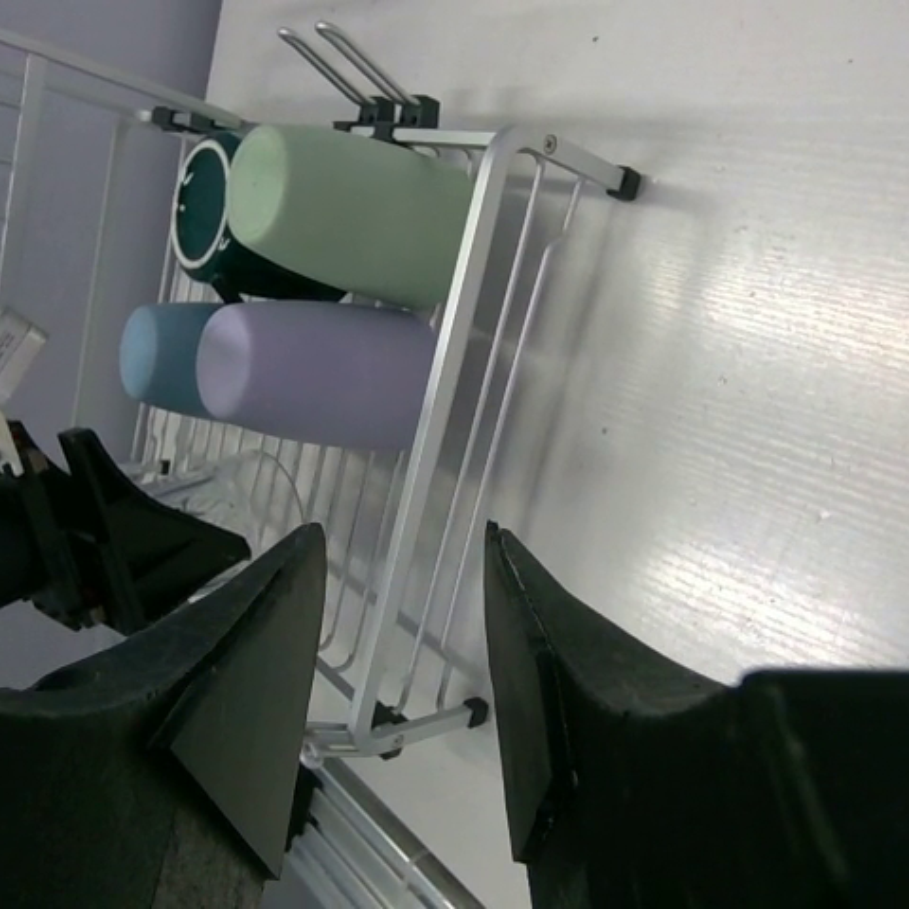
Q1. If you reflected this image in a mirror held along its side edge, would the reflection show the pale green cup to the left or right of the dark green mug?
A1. left

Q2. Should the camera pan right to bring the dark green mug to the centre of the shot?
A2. no

